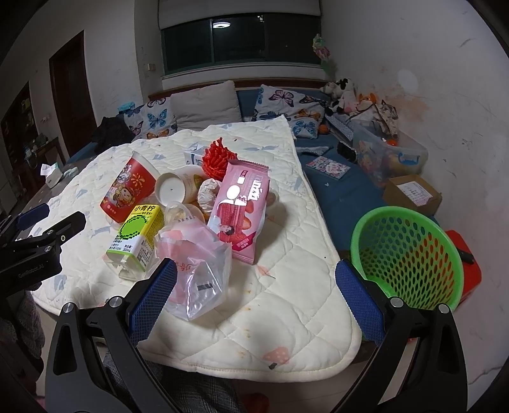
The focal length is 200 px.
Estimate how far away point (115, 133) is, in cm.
147.2
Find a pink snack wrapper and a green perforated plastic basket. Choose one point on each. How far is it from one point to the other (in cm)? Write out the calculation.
Pink snack wrapper: at (242, 203), depth ~ 24.3 cm
Green perforated plastic basket: at (410, 257), depth ~ 35.7 cm
Difference in the image plane ~ 41.7 cm
Depth difference = 35.7 - 24.3 = 11.4 cm
Straight-line distance = sqrt(difference in the image plane**2 + depth difference**2) = sqrt(41.7**2 + 11.4**2) = 43.2 cm
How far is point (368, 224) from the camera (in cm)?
33.7
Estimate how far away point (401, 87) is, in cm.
77.8
